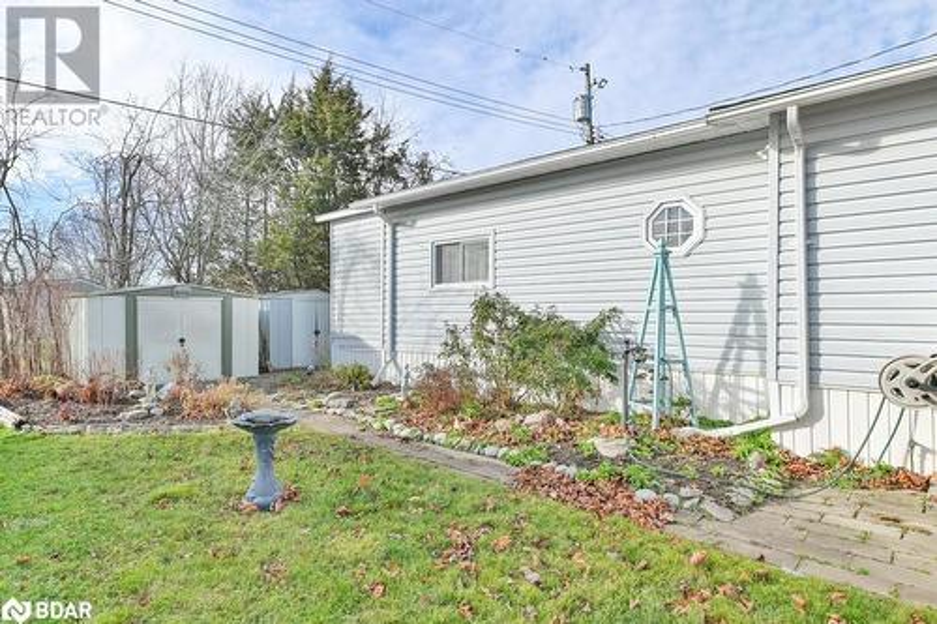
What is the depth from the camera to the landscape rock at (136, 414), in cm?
685.2
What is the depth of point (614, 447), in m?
5.104
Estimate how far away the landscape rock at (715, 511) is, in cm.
383.9
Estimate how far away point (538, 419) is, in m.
6.184
